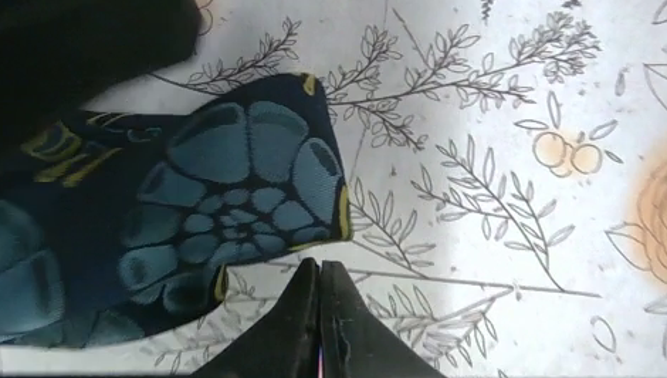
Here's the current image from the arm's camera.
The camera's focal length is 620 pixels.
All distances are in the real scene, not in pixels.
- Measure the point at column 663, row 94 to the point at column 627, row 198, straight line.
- 3.0 centimeters
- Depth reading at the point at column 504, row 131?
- 16.8 centimeters
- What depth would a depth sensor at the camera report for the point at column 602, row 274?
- 17.1 centimeters
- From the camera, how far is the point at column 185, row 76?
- 16.6 centimeters
